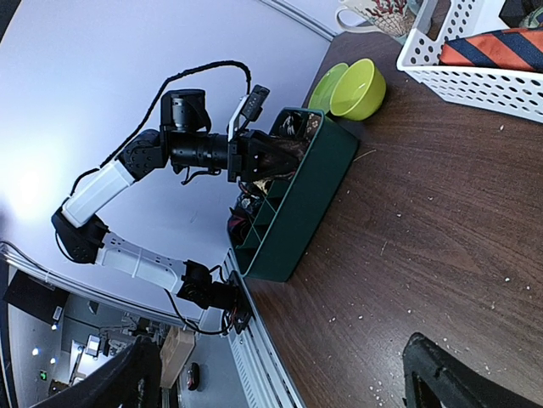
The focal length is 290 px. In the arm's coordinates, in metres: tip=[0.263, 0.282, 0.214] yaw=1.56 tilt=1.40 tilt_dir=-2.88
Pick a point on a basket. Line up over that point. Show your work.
Basket: pixel (513, 93)
Where the gripper would land: (490, 364)
Offset right in the picture: about 0.150 m
Offset up in the picture: about 0.157 m
Picture right, in the arm's axes = (cos(yaw), sin(yaw)) = (cos(1.56), sin(1.56)) = (0.011, 1.000)
Picture up, in the arm's axes = (-sin(yaw), cos(yaw)) = (-1.000, 0.011)
Move = offset right * picture right + offset up * picture up = 0.150 * (0.011, 1.000) + 0.157 * (-1.000, 0.011) = (-0.155, 0.152) m
Goal = tip + move = (0.263, 0.282) + (-0.155, 0.152) = (0.108, 0.434) m
Length of the move = sqrt((-0.155)^2 + 0.152^2) = 0.217 m
Lined up to begin with (within 0.02 m)? 0.217 >= 0.02, so no
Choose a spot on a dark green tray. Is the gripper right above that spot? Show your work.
Dark green tray: pixel (285, 224)
Where the gripper would land: (490, 364)
Offset right in the picture: about -0.187 m
Offset up in the picture: about 0.282 m
Picture right, in the arm's axes = (cos(yaw), sin(yaw)) = (cos(1.56), sin(1.56)) = (0.011, 1.000)
Picture up, in the arm's axes = (-sin(yaw), cos(yaw)) = (-1.000, 0.011)
Move = offset right * picture right + offset up * picture up = -0.187 * (0.011, 1.000) + 0.282 * (-1.000, 0.011) = (-0.284, -0.184) m
Goal = tip + move = (0.263, 0.282) + (-0.284, -0.184) = (-0.021, 0.098) m
Length of the move = sqrt((-0.284)^2 + (-0.184)^2) = 0.338 m
Lined up (within 0.02 m)? 0.338 >= 0.02, so no
